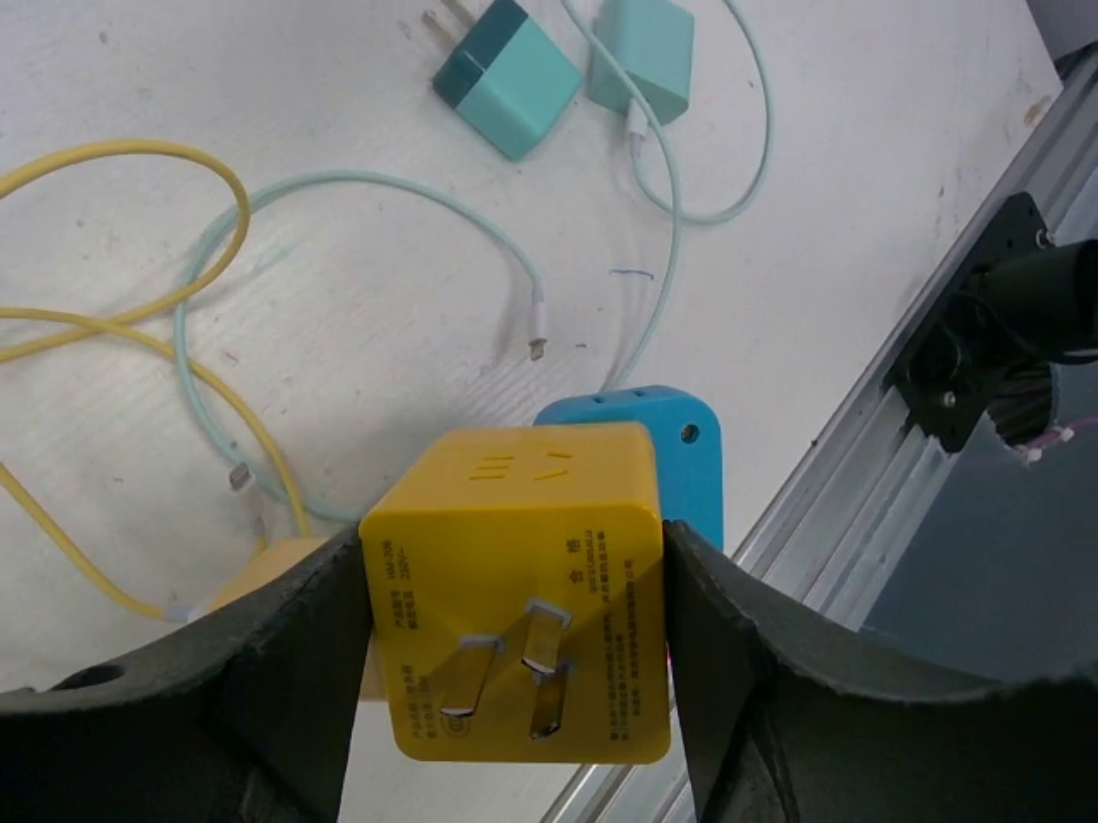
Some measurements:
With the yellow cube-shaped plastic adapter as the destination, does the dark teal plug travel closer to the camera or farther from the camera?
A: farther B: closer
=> B
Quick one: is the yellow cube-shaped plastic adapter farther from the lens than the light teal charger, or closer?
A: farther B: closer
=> B
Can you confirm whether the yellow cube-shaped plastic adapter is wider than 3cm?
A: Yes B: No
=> A
